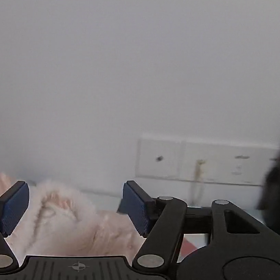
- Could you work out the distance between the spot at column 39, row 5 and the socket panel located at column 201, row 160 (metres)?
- 0.408 m.
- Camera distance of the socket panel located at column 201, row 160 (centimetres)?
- 49.5 cm.
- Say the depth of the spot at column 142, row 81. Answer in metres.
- 0.427 m.
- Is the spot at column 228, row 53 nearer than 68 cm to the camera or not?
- Yes.
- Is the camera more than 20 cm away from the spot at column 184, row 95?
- Yes.
